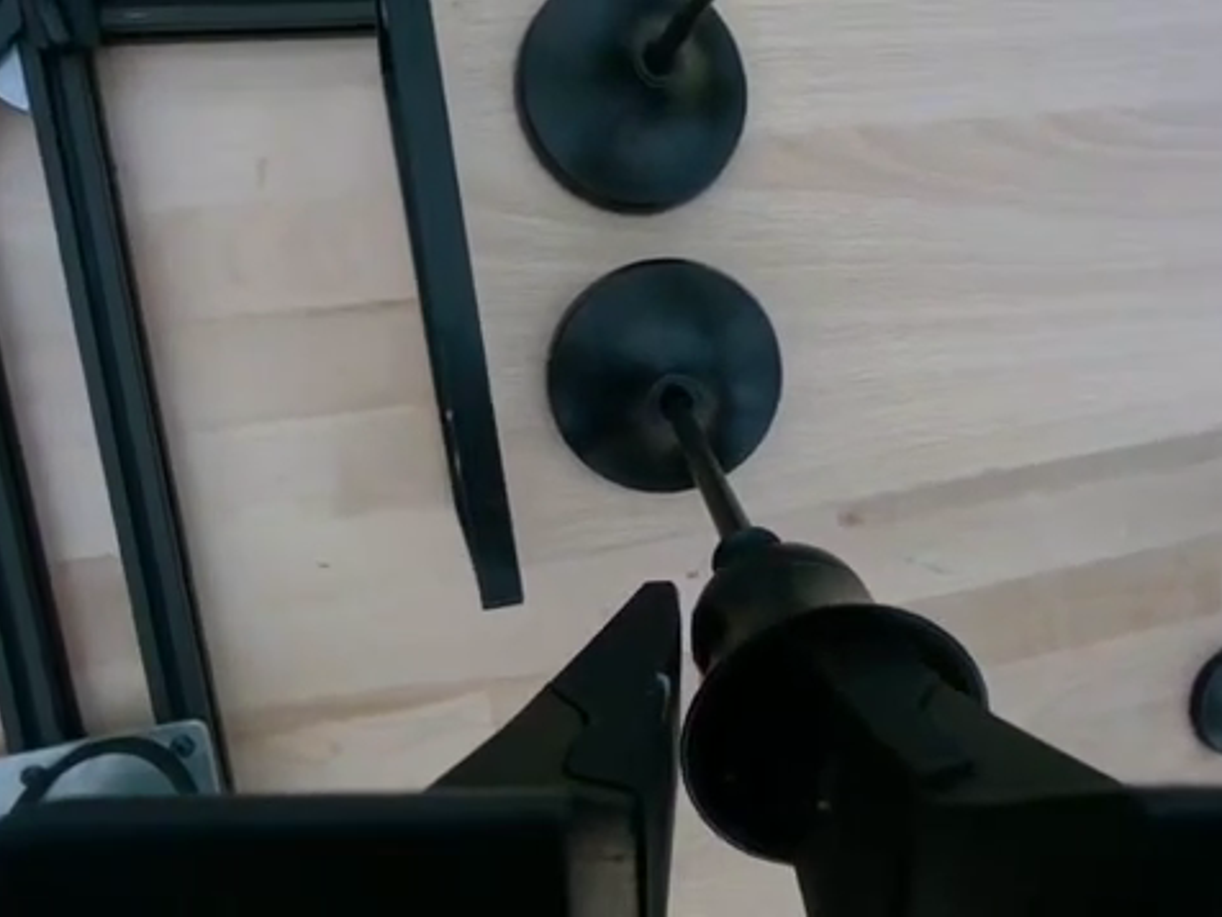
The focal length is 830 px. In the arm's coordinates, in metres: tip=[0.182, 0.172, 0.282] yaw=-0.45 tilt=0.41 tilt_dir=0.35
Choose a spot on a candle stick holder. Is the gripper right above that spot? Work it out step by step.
Candle stick holder: pixel (666, 378)
Going straight down, the gripper lands at: (528, 500)
Offset right in the image: about 0.036 m
Offset up in the image: about 0.035 m
Image right, in the arm's axes = (cos(yaw), sin(yaw)) = (cos(-0.45), sin(-0.45)) = (0.900, -0.435)
Image up, in the arm's axes = (-sin(yaw), cos(yaw)) = (0.435, 0.900)
Move = offset right * image right + offset up * image up = 0.036 * (0.900, -0.435) + 0.035 * (0.435, 0.900) = (0.048, 0.016) m
New position = tip + move = (0.182, 0.172) + (0.048, 0.016) = (0.230, 0.188) m
Length of the move = sqrt(0.048^2 + 0.016^2) = 0.051 m
Lined up (within 0.02 m)? 0.051 >= 0.02, so no
